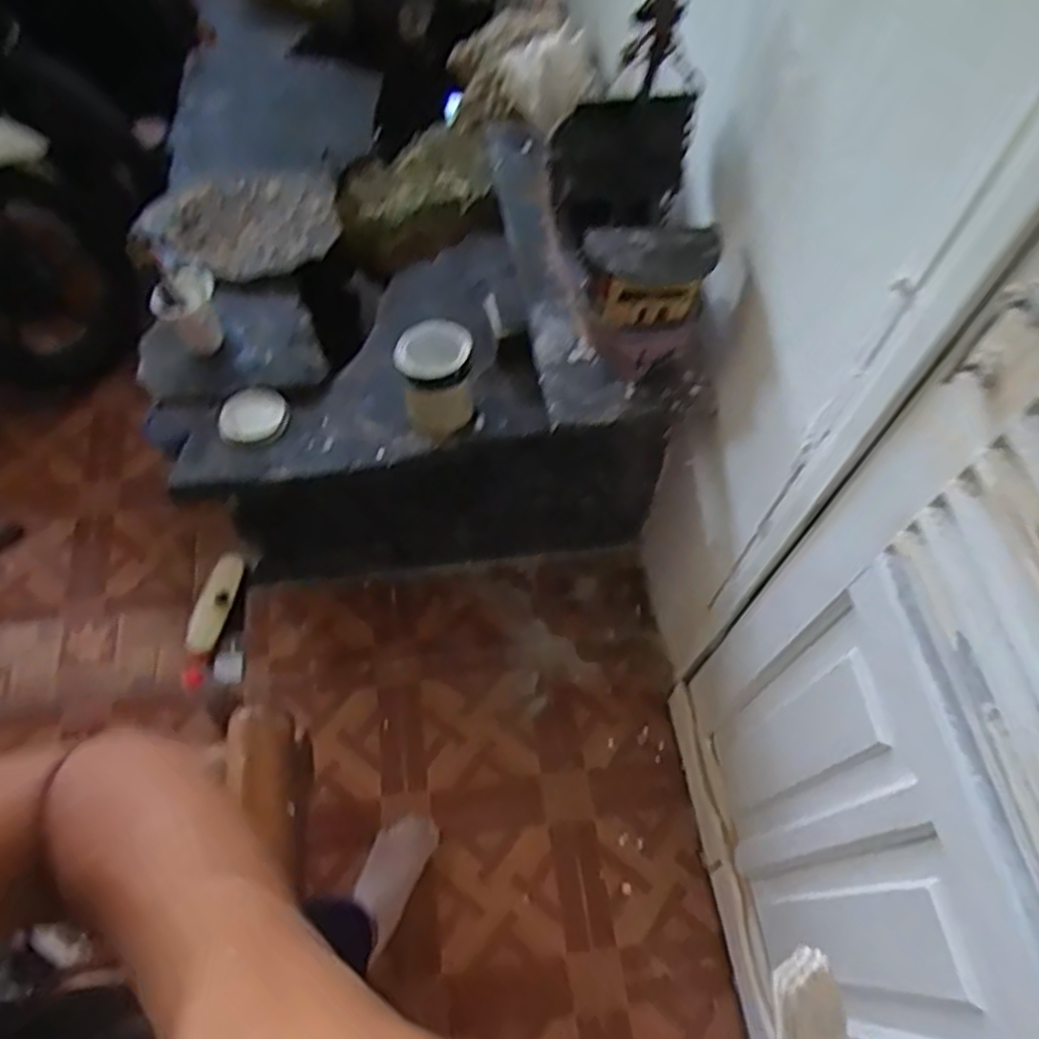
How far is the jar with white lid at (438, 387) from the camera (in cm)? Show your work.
Endpoints: (434, 319), (435, 441)
Real size ≈ 18.9 cm
Size in the image = √((435 − 434)² + (441 − 319)²) = 122 px
Focal length ≈ 760 px
Depth = focal length × real size ÷ size in the image = 760 × 18.9 ÷ 122 = 117.7 cm
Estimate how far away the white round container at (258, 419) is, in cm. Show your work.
Endpoints: (218, 415), (289, 415)
Real size ≈ 11.6 cm
Size in the image = 289 − 218 = 71 px
Depth = focal length × real size ÷ size in the image = 760 × 11.6 ÷ 71 = 124.2 cm
